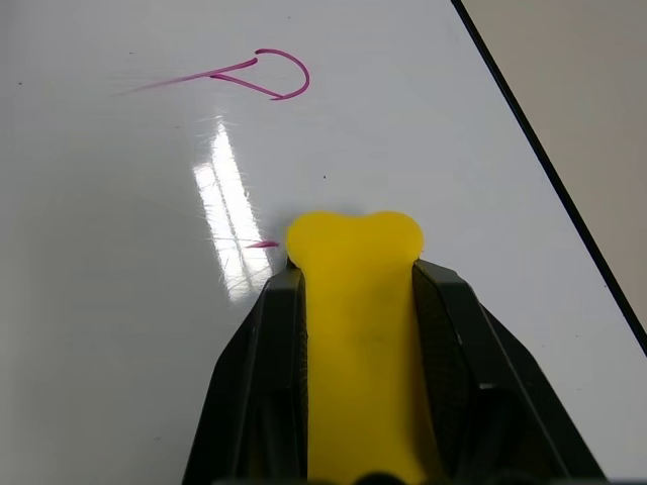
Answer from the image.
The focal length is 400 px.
[request] How much distance separates the camera from the point at 335,289?
[A] 6.5 inches
[B] 3.7 inches
[C] 1.2 inches
[D] 2.1 inches
[reply] [B]
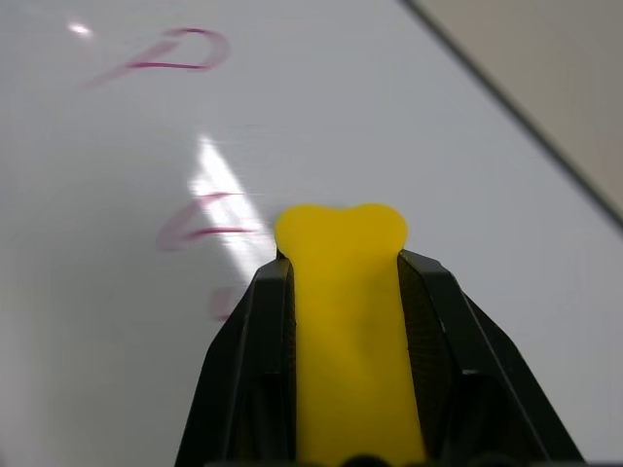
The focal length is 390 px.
[request] How much distance separates the camera from the point at 391,446?
[A] 1.6 inches
[B] 2.9 inches
[reply] [B]
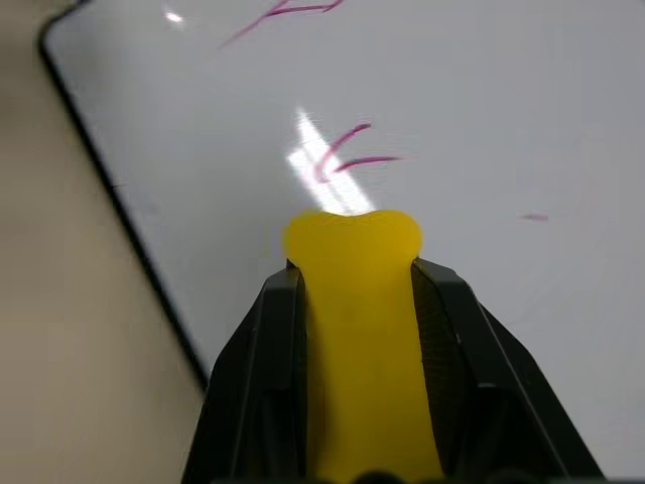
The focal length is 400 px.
[request] How much distance separates the camera from the point at 308,20?
[A] 7.4 inches
[B] 4.5 inches
[reply] [A]
